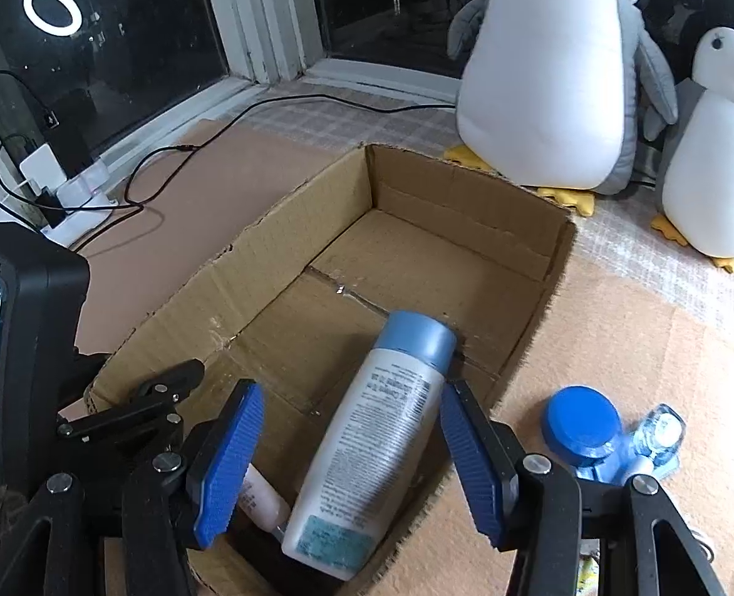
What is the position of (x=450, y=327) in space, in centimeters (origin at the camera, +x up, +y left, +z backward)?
(-1.9, -5.2, -23.7)

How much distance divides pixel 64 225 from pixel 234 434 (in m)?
0.391

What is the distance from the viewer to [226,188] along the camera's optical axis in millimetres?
360

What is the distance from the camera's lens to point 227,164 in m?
0.390

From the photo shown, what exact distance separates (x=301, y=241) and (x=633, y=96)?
0.295m

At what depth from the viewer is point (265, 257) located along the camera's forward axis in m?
0.243

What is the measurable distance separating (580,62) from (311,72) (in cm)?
42.8

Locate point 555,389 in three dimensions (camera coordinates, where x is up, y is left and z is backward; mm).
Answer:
(-56, -115, -210)

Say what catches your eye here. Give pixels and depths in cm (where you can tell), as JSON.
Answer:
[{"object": "clear blue packet", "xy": [656, 431]}, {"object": "smaller pinkish tube", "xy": [263, 504], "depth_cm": 15.6}, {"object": "open cardboard box", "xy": [474, 203], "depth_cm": 25.0}, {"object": "blue cap", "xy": [416, 340], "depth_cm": 20.4}, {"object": "blue round lid", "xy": [584, 426], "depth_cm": 17.8}]

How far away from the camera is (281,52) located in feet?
1.602

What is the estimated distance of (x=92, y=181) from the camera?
34.3 centimetres

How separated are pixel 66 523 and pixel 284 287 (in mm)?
227

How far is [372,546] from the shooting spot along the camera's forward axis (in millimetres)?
147

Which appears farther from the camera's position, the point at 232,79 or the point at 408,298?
the point at 232,79

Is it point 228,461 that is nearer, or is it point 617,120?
point 228,461

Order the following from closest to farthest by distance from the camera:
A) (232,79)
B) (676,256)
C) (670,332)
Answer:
(670,332), (676,256), (232,79)

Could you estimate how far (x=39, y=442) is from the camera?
86mm

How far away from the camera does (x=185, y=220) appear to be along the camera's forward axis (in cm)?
33.6
